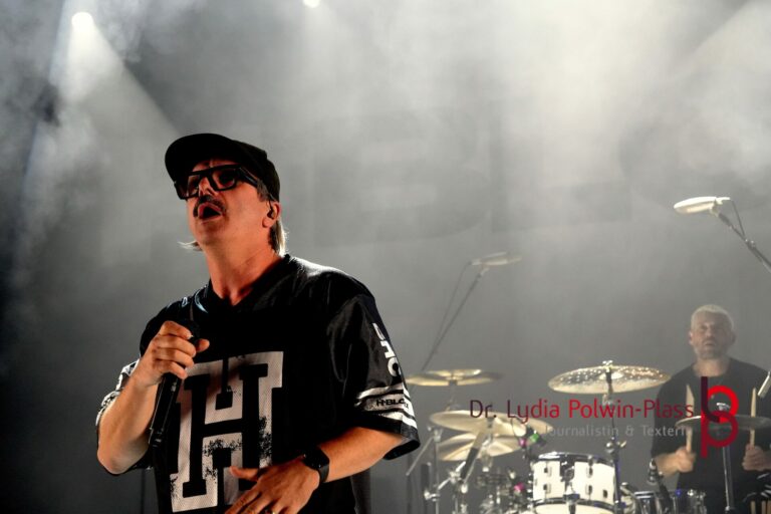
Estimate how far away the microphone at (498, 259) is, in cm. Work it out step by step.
Opposite edges: (470, 264), (520, 255)
Physical size across the line of sight ~ 21.6 cm
Size in the image = sqrt((520 - 470)**2 + (264 - 255)**2) = 51 px
Focal length ~ 1690 px
Distance = focal length * physical size / size in the image = 1690 * 21.6 / 51 = 715.8 cm
